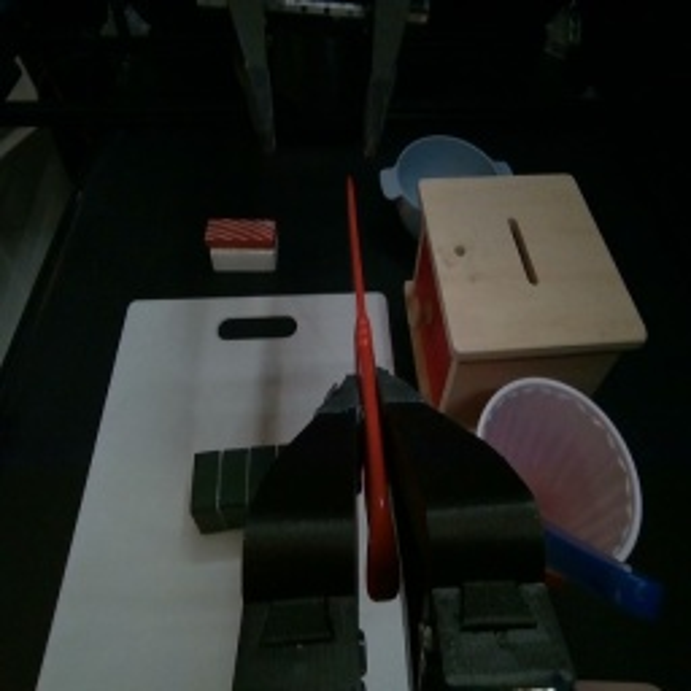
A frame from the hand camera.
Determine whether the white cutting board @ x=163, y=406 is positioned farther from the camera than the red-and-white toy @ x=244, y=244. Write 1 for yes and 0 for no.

0

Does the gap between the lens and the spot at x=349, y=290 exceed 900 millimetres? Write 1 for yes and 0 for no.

0

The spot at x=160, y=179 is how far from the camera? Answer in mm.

Approx. 543 millimetres.

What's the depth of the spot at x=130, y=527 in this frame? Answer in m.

Approx. 0.340 metres.

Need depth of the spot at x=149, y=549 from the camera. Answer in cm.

Approx. 33.3 centimetres.

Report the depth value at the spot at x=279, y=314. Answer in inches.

Approx. 17.7 inches.

